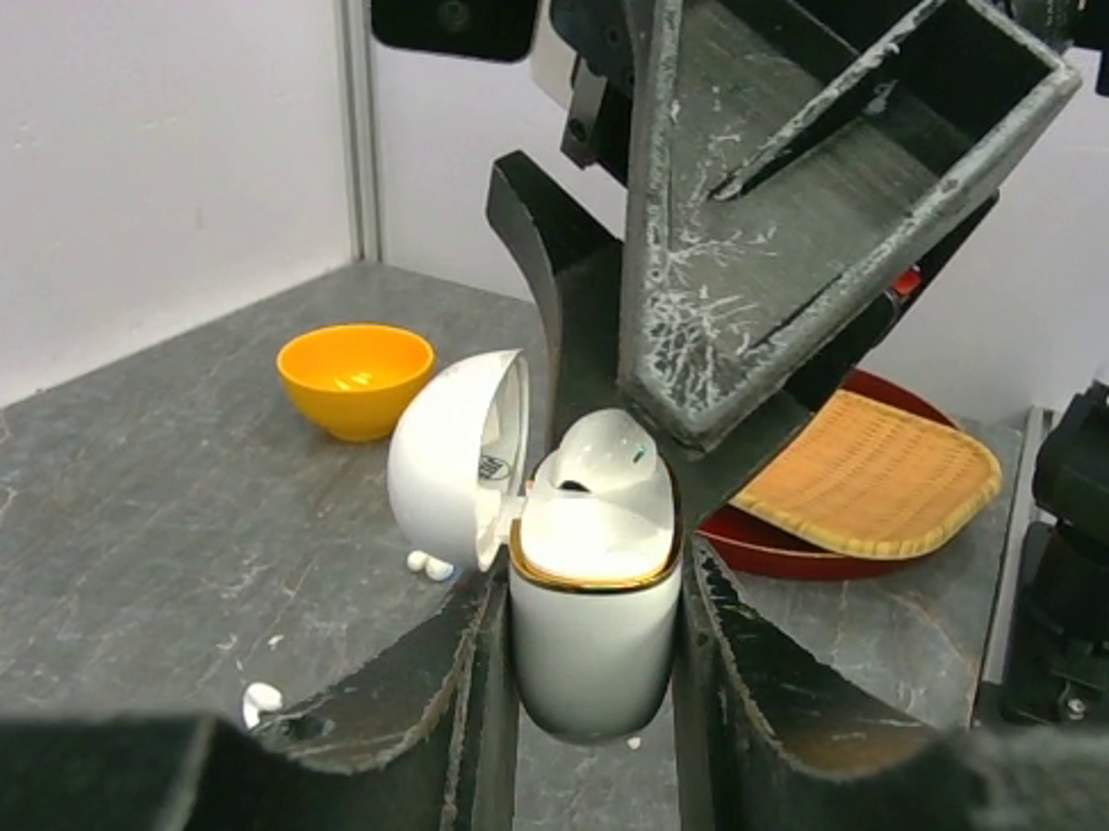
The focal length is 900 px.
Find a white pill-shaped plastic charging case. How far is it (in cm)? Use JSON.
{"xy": [590, 536], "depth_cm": 11.4}
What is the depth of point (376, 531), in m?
0.572
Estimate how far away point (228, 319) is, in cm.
83.5
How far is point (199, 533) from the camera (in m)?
0.557
